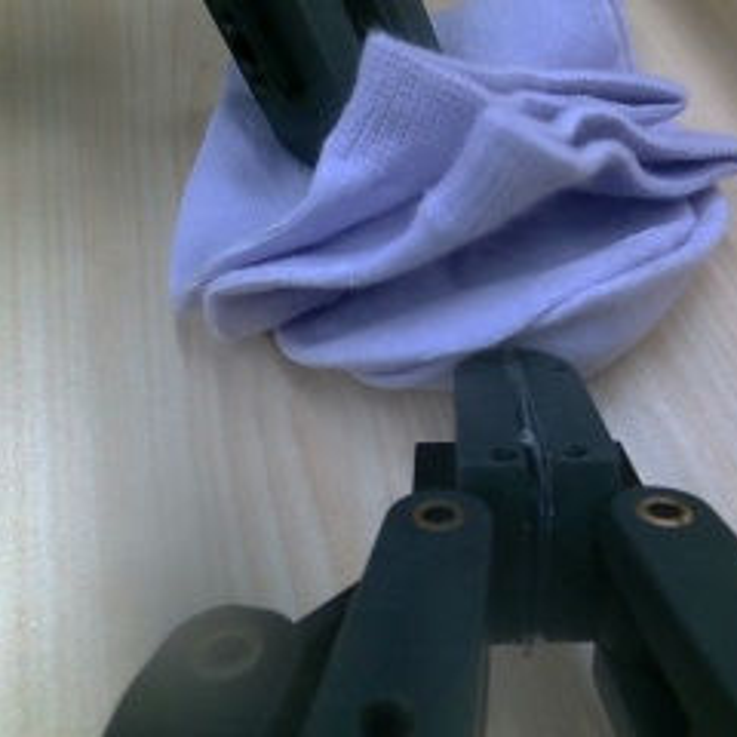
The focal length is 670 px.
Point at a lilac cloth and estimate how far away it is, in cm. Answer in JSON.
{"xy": [502, 219], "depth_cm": 9.1}
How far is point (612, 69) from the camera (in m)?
0.12
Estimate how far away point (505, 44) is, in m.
0.13
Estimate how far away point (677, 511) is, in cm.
6.5
